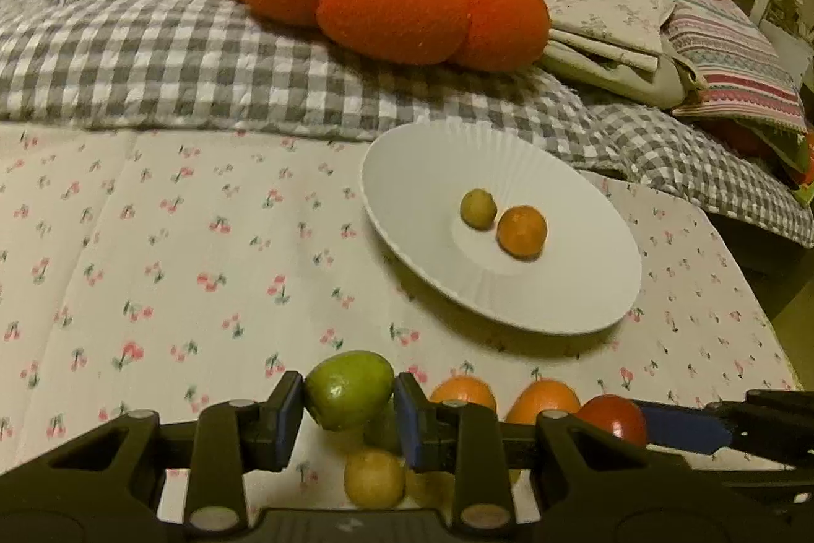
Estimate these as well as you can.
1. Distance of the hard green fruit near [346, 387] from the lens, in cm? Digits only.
14.8
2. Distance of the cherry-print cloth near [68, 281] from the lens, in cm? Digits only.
24.3
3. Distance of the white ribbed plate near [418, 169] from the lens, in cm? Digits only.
34.0
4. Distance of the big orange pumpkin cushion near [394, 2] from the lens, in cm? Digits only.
32.9
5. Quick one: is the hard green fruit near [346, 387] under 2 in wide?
yes
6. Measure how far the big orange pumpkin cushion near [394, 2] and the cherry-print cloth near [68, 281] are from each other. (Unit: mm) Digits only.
319
